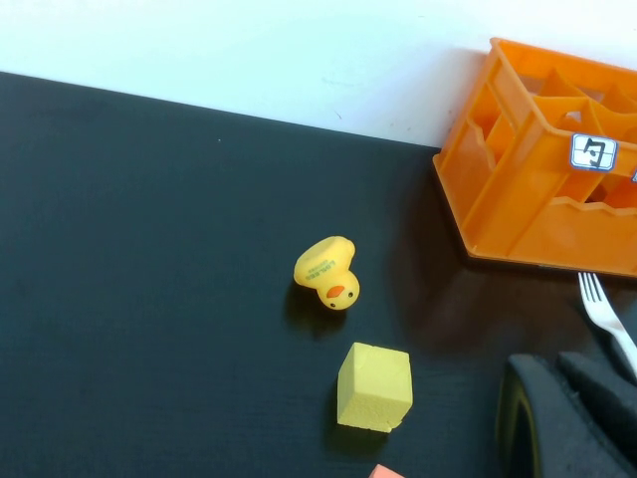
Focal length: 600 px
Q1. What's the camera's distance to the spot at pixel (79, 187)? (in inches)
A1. 18.5

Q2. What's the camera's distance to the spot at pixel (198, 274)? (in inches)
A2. 17.2

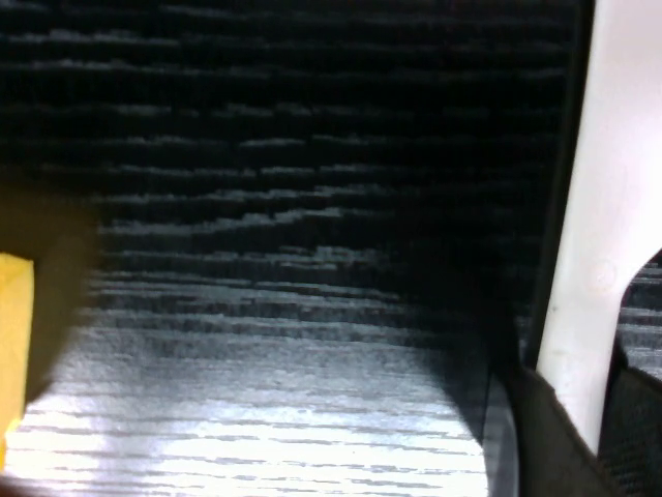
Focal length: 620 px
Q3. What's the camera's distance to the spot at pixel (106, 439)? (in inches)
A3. 5.3

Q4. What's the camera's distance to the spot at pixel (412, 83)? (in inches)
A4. 4.5

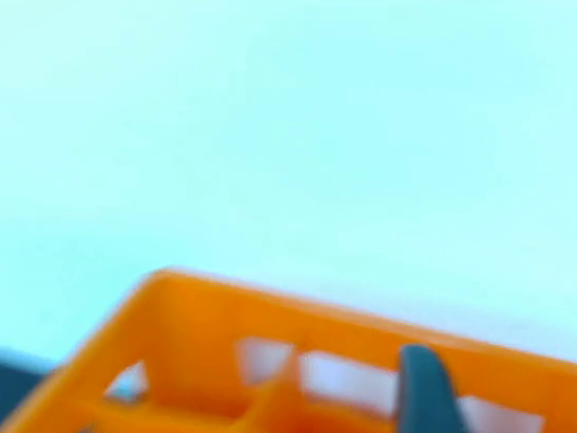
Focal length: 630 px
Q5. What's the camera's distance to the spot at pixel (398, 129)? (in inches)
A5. 9.7

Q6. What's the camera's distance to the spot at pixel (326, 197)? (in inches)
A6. 10.7

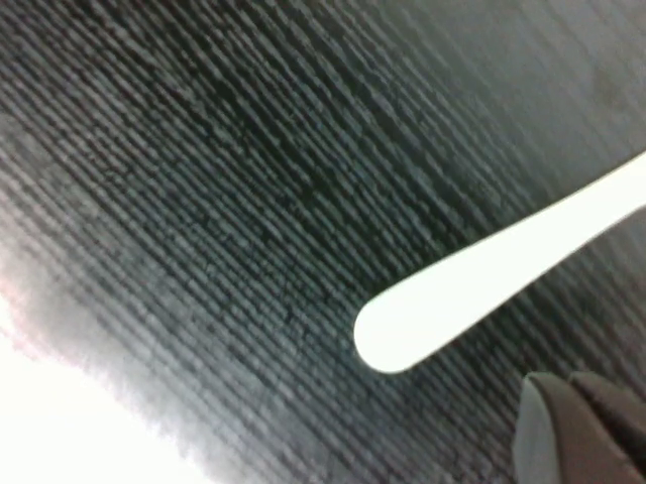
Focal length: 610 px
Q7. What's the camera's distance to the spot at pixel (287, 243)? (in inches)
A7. 7.4

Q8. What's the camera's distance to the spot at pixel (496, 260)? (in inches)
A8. 7.3

